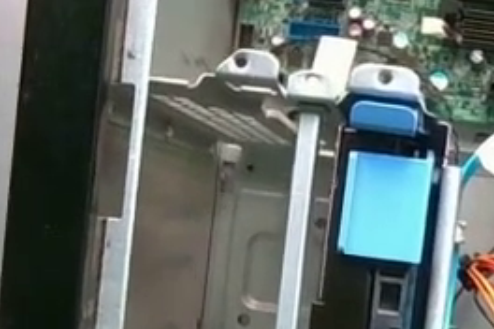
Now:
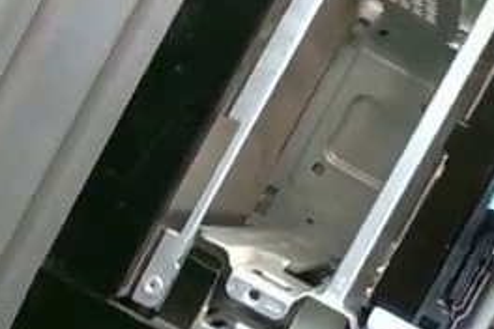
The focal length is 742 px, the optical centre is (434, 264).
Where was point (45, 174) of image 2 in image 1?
out of view
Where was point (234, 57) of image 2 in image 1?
out of view
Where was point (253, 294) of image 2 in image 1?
out of view
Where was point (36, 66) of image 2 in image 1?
out of view
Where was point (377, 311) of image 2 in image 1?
out of view
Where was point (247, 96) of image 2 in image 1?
out of view
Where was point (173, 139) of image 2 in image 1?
out of view
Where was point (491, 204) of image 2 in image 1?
out of view
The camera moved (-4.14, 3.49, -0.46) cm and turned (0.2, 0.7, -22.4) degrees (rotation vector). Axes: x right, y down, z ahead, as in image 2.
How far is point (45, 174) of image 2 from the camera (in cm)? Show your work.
In image 1: out of view, so can't triangulate
Depth by eye ~ 35.1 cm
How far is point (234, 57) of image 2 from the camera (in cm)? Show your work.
In image 1: out of view, so can't triangulate
Depth by eye ~ 17.4 cm
